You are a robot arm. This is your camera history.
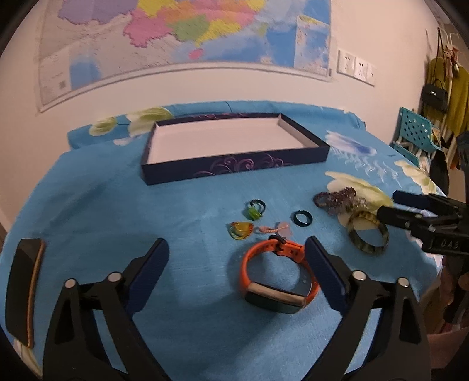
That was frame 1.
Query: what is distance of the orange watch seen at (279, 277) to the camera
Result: Close to 5.2 inches.
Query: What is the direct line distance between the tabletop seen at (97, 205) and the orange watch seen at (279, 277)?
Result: Straight line: 8.9 inches.
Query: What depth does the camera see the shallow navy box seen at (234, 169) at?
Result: Close to 9.6 inches.
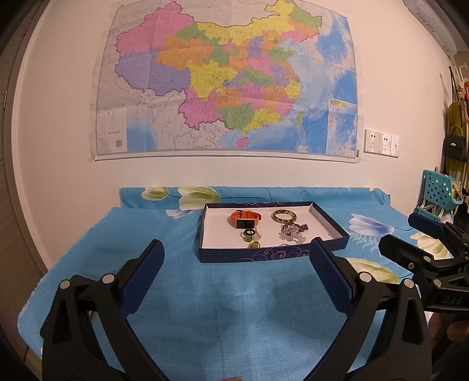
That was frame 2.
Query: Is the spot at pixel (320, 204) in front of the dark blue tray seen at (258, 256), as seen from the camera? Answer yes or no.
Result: No.
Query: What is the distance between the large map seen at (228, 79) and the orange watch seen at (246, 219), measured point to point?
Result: Around 14.8 inches.
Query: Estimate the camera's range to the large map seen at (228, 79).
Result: About 17.2 inches.
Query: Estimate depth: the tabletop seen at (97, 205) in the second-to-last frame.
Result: Depth: 7.1 inches.
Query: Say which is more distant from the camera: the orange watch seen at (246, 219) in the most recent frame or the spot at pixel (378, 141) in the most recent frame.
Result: It would be the spot at pixel (378, 141) in the most recent frame.
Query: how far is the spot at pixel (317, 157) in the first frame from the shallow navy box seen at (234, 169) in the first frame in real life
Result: 5.7 inches or so.
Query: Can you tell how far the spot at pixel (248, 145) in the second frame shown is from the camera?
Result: It's about 19.9 inches away.
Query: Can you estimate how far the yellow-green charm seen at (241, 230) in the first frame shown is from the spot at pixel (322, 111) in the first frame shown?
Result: Around 20.7 inches.
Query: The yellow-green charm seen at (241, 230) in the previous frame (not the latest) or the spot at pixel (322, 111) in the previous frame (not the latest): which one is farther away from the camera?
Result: The spot at pixel (322, 111) in the previous frame (not the latest), I'd say.
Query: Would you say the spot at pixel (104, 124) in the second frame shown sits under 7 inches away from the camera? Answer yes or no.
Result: No.
